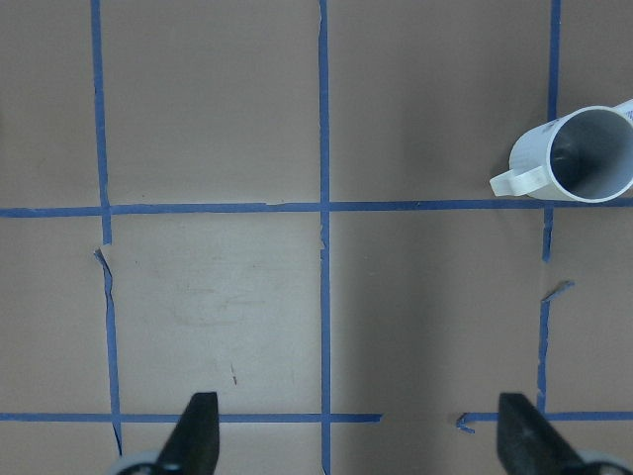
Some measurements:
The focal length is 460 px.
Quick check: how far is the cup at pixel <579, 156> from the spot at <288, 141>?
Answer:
30.8 cm
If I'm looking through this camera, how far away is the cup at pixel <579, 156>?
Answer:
I'd estimate 48.4 cm.
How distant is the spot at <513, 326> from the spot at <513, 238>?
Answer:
It's about 9.6 cm.
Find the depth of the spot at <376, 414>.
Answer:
The spot at <376, 414> sits about 52.0 cm away.
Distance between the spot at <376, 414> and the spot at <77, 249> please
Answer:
About 38.2 cm, straight-line.
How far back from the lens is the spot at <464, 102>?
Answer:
Maybe 48.4 cm.
